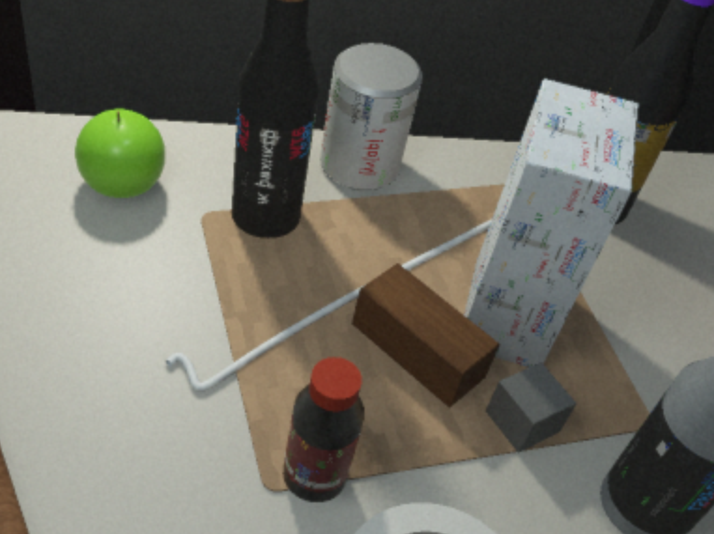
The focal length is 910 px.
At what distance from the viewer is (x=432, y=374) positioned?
2.165 feet

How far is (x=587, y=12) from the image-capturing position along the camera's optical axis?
116.7 centimetres

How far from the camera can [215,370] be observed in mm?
660

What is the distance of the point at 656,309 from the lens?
77.0 cm

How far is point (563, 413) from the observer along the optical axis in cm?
63.9

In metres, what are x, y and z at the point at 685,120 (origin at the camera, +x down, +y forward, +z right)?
(-0.320, 2.033, 0.714)

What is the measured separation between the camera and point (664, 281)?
793 millimetres

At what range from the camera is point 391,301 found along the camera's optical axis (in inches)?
26.33

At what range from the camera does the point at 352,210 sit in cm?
79.3

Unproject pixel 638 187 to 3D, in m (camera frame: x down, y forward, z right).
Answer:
(-0.069, 0.804, 0.243)

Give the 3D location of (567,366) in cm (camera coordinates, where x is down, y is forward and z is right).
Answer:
(7.7, 71.0, 16.2)

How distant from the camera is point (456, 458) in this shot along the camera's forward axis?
63.9 centimetres

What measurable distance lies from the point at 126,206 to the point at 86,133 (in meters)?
0.071

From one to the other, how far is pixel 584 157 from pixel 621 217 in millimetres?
267
